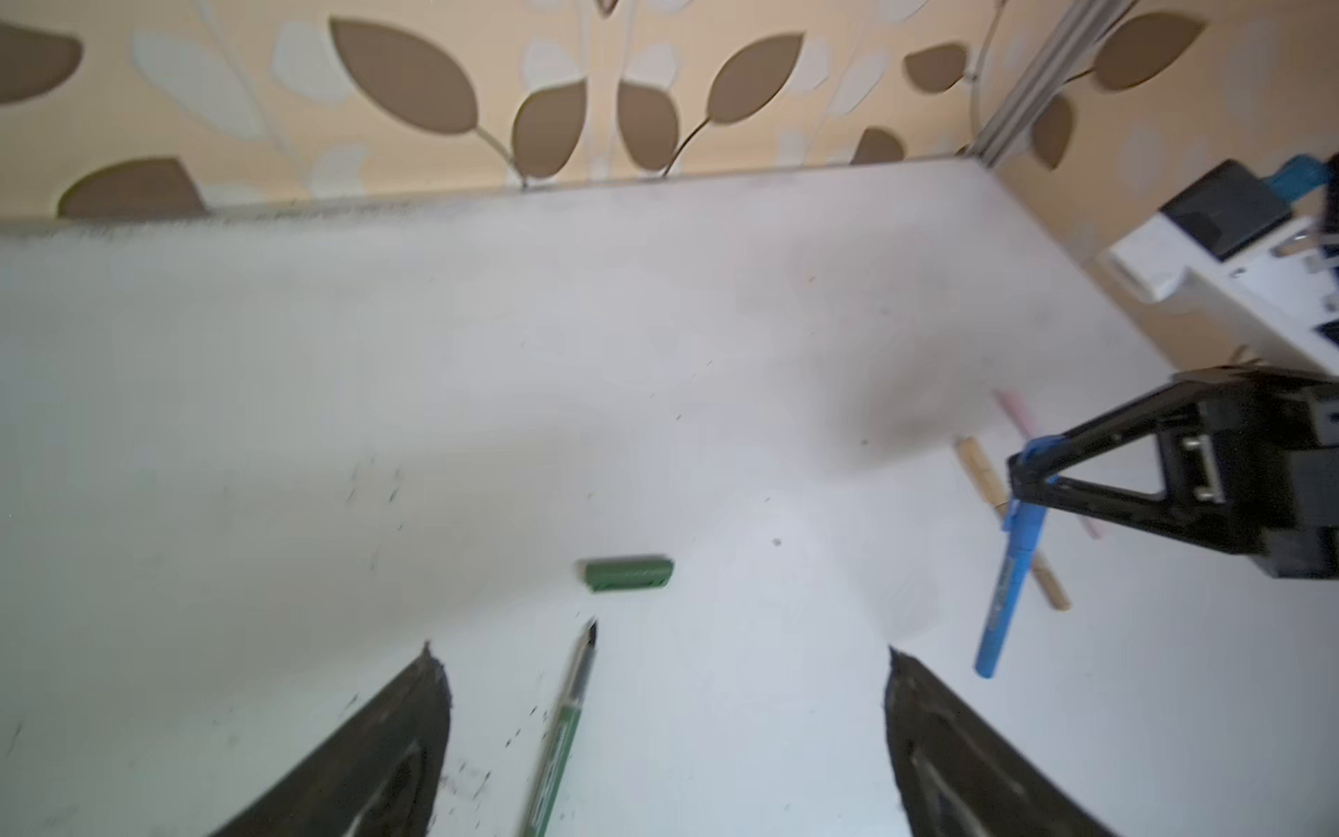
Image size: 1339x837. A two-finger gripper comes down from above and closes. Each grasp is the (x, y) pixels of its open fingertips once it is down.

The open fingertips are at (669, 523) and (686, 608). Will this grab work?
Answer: No

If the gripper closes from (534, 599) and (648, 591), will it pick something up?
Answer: No

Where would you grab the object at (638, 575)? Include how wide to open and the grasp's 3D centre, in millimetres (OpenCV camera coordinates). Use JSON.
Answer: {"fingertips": [[628, 546], [636, 611]], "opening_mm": 39, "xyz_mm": [-24, 99, 308]}

